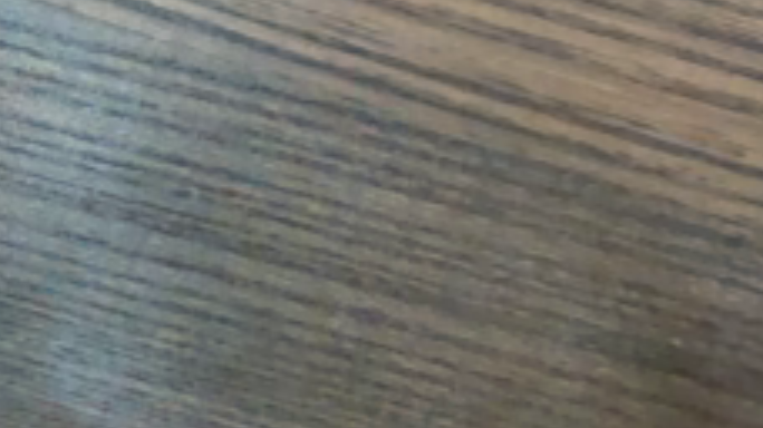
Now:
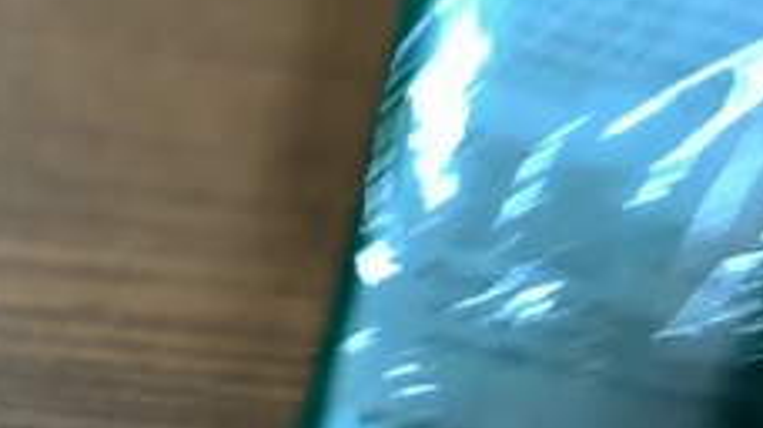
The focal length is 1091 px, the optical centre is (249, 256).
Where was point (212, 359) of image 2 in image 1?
out of view
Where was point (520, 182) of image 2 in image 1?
out of view
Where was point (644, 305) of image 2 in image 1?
out of view
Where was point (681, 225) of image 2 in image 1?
out of view
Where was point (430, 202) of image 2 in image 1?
out of view
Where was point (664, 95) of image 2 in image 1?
out of view
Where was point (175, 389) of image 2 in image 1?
out of view
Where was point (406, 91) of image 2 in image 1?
out of view
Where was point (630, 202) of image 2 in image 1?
out of view
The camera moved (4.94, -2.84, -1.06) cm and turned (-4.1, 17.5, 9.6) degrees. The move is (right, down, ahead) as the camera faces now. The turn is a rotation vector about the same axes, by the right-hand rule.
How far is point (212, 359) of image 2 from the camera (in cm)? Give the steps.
Match in image 1: out of view, so can't triangulate
Depth by eye ≈ 13.8 cm
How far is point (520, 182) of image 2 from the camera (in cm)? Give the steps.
Match in image 1: out of view, so can't triangulate
Depth by eye ≈ 12.7 cm
